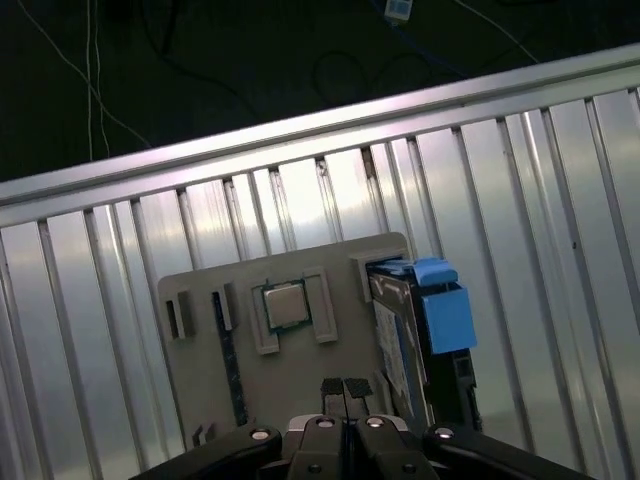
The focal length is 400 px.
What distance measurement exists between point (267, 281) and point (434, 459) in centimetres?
23.2

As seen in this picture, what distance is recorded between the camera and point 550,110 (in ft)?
1.12

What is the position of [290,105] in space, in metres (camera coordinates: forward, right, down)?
(1.182, -0.080, -0.414)

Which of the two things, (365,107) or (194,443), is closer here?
(194,443)

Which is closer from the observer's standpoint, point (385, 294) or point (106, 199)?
point (385, 294)

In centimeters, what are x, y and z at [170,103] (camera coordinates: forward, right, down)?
(117.8, -43.9, -42.1)

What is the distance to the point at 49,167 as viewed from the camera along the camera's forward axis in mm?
1175

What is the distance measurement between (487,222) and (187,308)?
10.26 inches

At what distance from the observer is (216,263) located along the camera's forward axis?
33.4 centimetres

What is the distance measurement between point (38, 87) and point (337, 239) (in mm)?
1288

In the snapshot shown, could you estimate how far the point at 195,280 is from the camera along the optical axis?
1.067ft

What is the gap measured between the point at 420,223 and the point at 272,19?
1.09 meters

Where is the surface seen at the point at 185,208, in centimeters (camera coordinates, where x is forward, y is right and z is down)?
(34.0, -11.3, -3.1)

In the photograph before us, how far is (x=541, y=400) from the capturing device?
0.34 m

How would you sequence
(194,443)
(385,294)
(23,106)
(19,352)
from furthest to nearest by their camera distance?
1. (23,106)
2. (19,352)
3. (194,443)
4. (385,294)

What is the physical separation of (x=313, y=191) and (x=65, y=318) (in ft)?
0.77

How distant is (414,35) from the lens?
119.1cm

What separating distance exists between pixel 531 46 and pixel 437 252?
119.7 centimetres

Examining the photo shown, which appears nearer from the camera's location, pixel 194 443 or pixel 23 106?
pixel 194 443

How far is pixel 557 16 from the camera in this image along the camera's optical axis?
1.21 meters

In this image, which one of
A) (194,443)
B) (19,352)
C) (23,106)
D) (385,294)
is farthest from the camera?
(23,106)

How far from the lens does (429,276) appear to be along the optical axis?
172mm

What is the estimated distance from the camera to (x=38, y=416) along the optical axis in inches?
12.93
